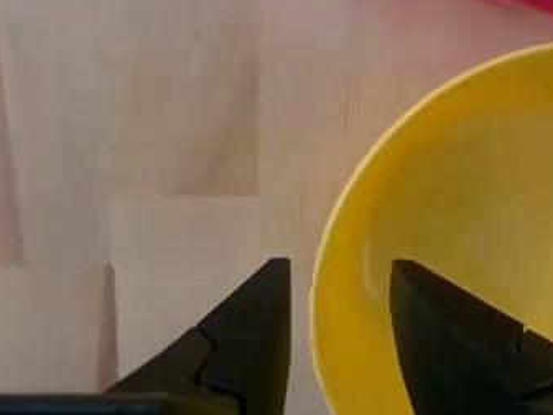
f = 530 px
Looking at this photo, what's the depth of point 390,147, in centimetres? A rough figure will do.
It's roughly 13 cm from the lens.

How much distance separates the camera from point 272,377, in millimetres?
About 77 mm from the camera.

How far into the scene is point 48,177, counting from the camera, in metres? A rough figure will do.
Estimated at 0.17 m.

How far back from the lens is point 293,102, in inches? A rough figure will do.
Somewhere near 7 in.

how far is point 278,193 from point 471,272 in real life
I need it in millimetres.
Straight line: 66 mm.

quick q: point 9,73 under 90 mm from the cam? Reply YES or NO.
NO.

